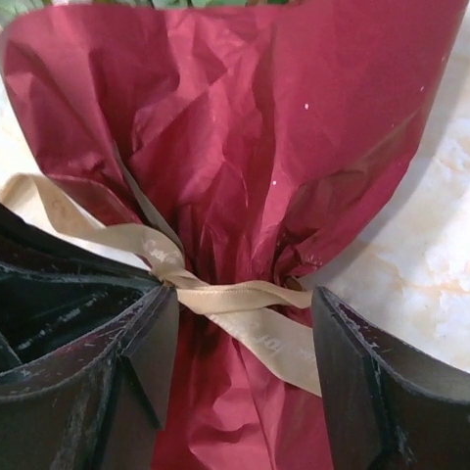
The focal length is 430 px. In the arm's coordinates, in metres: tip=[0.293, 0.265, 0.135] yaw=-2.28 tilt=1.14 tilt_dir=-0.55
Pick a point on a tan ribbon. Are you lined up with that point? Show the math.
Tan ribbon: at (274, 337)
Where the gripper would land if it went straight down: (277, 307)
Error right in the picture: about -0.001 m
Error up in the picture: about -0.013 m
Picture right, in the arm's axes = (cos(yaw), sin(yaw)) = (cos(-2.28), sin(-2.28)) = (-0.651, -0.759)
Picture up, in the arm's axes = (-sin(yaw), cos(yaw)) = (0.759, -0.651)
Move = error right * picture right + error up * picture up = -0.001 * (-0.651, -0.759) + (-0.013) * (0.759, -0.651) = (-0.009, 0.009) m
New position = tip + move = (0.293, 0.265) + (-0.009, 0.009) = (0.284, 0.274) m
Distance to move = sqrt((-0.009)^2 + 0.009^2) = 0.013 m
Lined up (within 0.02 m)? 0.013 < 0.02, so yes
